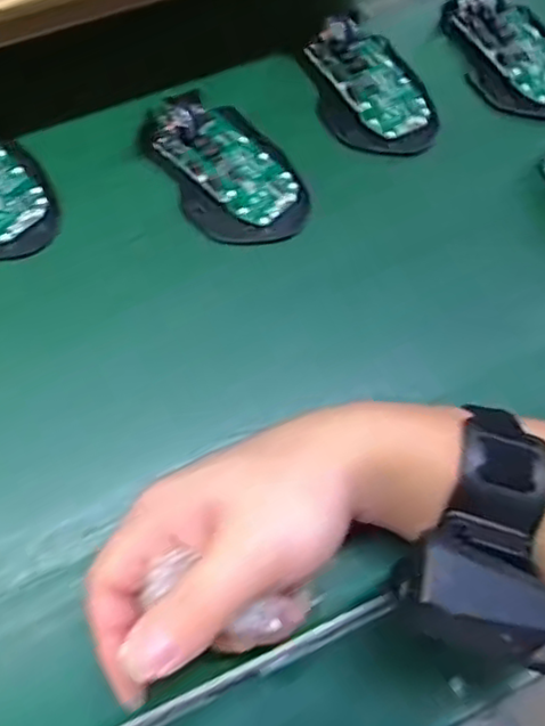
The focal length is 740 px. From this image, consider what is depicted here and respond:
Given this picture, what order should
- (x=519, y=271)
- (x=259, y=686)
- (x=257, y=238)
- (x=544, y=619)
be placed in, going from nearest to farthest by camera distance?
1. (x=544, y=619)
2. (x=259, y=686)
3. (x=257, y=238)
4. (x=519, y=271)

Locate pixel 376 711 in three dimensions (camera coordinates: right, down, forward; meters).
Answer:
(0.042, 0.149, 0.370)

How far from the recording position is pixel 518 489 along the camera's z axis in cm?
33.3

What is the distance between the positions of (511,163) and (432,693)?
0.984 ft

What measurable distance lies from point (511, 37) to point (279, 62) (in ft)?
0.507

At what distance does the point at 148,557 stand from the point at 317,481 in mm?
75

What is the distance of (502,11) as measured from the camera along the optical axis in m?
0.493

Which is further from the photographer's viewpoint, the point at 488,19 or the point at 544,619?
the point at 488,19

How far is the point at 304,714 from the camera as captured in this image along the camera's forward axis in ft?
1.194

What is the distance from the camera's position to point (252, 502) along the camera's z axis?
306mm

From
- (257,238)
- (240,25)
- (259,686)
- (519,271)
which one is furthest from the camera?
(240,25)

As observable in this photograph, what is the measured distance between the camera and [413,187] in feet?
1.619

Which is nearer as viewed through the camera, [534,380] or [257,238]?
[257,238]

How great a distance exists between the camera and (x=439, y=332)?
53.1 centimetres

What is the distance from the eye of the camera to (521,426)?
354mm

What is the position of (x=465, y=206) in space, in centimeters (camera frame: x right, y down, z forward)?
(12.3, -10.3, 49.0)

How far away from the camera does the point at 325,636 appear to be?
36.8 cm

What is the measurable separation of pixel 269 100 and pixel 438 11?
13.3cm

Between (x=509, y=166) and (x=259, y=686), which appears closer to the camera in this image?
(x=259, y=686)

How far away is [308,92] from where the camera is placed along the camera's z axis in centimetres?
48.6

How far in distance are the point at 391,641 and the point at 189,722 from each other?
0.096 metres

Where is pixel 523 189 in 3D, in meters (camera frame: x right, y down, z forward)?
(0.156, -0.111, 0.479)

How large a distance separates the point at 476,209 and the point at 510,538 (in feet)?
0.755
